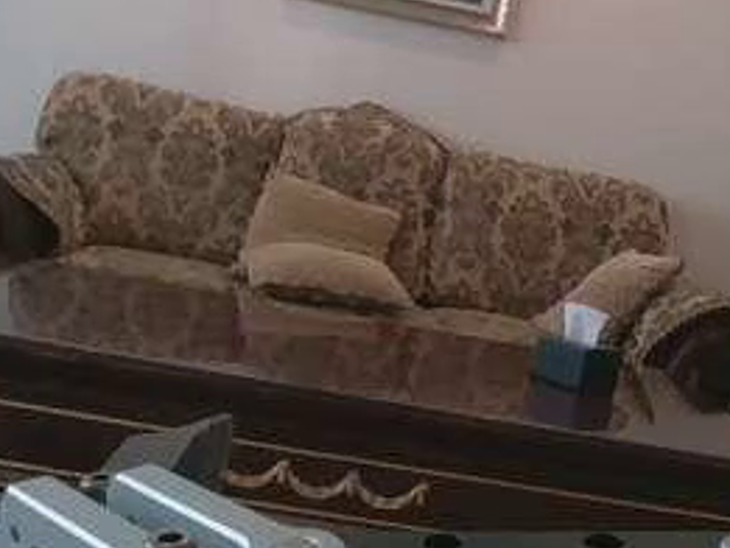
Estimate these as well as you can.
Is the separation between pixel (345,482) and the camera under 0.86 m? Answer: nope
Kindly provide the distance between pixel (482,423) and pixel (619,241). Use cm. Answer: 198.3 cm
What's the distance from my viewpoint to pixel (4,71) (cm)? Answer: 381.1 cm
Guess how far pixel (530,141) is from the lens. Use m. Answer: 3.868 m
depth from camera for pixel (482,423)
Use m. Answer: 1.726 m
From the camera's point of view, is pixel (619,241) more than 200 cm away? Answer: yep
